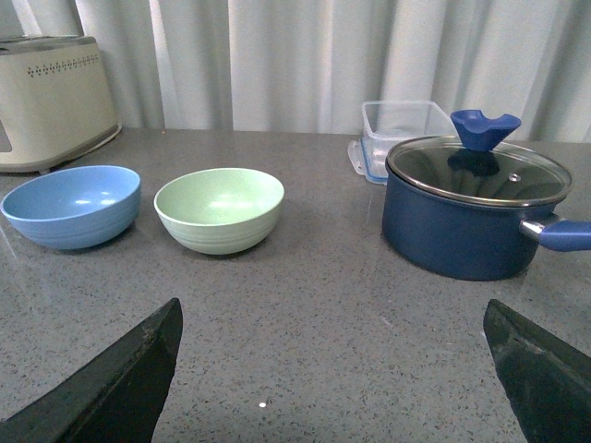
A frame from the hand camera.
how far sideways is the dark blue pot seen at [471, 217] from the tool tip Maybe 14.3 cm right.
Depth of the dark blue pot from the viewer? Estimated at 31.6 cm.
